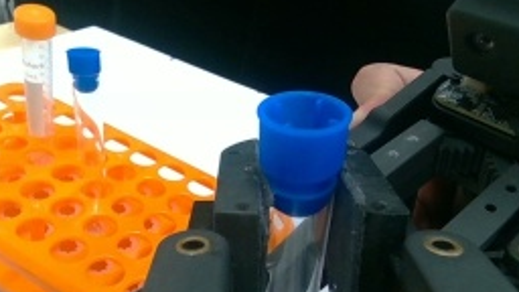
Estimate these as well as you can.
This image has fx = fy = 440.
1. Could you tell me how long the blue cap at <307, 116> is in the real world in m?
0.026 meters
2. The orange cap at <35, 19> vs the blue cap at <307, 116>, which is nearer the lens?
the blue cap
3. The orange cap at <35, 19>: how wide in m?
0.020 meters
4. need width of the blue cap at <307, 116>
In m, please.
0.017 meters
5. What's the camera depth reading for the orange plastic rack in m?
0.227 meters
